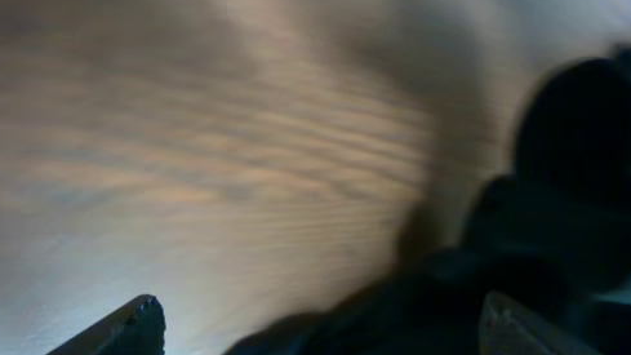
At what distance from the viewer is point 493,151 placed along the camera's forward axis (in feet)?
1.30

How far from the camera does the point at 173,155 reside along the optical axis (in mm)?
225

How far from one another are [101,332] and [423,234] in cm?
29.1

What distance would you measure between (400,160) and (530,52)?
23.8cm

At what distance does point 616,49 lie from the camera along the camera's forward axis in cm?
56.7

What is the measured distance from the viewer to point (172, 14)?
228mm

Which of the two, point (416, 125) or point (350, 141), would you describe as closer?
point (350, 141)

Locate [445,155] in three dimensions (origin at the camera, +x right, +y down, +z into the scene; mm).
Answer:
(110, -19, 356)

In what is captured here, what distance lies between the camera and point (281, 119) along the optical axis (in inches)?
10.44

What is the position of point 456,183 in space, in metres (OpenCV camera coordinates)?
(0.121, 0.005, 0.362)

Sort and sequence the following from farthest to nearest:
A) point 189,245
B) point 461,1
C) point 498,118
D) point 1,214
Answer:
1. point 498,118
2. point 461,1
3. point 189,245
4. point 1,214

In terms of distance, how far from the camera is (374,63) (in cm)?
31.4

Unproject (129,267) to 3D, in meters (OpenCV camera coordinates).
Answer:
(-0.093, 0.045, 0.211)

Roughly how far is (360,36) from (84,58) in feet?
0.61

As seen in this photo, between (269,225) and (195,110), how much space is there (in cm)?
8.1

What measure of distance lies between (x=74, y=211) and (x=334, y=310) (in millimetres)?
170

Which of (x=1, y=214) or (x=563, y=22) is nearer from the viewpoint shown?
(x=1, y=214)

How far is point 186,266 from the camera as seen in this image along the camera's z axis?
0.23 meters

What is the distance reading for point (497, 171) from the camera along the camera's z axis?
1.307ft

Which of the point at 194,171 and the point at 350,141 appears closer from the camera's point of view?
the point at 194,171

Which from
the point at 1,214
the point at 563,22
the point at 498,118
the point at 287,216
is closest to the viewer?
the point at 1,214

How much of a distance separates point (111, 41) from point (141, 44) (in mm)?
14

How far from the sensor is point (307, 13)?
0.919 ft
